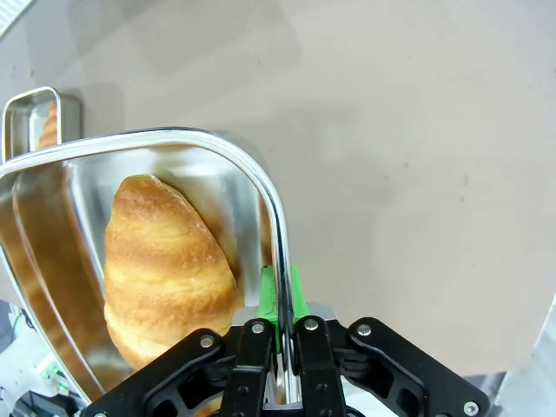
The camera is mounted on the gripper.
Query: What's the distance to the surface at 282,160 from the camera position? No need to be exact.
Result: 33 centimetres
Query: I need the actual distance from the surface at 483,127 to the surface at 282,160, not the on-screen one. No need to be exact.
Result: 24 centimetres
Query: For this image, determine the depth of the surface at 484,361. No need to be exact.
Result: 37 centimetres
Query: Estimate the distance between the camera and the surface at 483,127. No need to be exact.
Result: 30 centimetres
